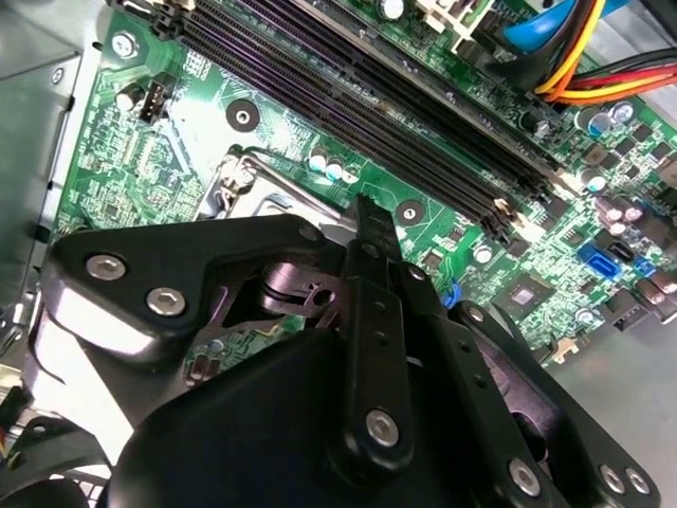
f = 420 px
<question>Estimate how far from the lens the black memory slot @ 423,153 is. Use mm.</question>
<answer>154 mm</answer>
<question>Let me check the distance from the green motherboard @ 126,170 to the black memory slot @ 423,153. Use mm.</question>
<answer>115 mm</answer>
